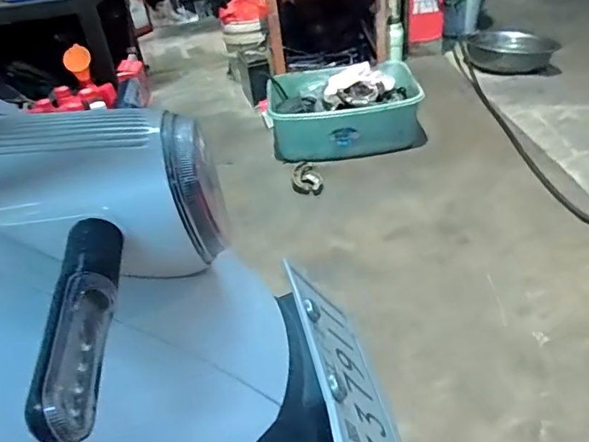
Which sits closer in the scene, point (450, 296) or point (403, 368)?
point (403, 368)

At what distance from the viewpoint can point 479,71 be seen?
2.03 metres

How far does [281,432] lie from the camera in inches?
13.15

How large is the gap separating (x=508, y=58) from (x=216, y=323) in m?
2.10

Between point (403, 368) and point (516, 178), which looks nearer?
point (403, 368)

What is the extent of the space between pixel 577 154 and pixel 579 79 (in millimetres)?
980

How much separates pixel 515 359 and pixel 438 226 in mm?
391

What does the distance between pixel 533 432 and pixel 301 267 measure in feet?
1.82

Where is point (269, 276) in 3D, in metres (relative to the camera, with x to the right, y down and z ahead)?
(-0.054, 0.121, 1.157)

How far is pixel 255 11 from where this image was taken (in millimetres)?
2078

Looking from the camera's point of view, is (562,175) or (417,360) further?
(562,175)

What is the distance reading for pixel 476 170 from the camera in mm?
1358

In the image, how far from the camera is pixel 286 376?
0.34 meters

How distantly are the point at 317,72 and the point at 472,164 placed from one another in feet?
2.13

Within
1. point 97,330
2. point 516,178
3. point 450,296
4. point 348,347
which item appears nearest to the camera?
point 97,330

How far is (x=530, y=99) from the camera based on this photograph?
181.0 cm

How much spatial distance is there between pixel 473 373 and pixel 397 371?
0.12 metres

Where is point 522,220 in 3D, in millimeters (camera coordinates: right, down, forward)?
(513, -1, 1186)

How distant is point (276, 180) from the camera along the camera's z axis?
4.828 ft

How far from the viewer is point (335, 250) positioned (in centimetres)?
119.5

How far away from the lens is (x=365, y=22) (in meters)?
2.19

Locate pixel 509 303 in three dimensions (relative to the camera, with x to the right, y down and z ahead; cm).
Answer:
(40.2, 15.5, 98.9)

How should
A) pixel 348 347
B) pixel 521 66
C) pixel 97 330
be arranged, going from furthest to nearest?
1. pixel 521 66
2. pixel 348 347
3. pixel 97 330
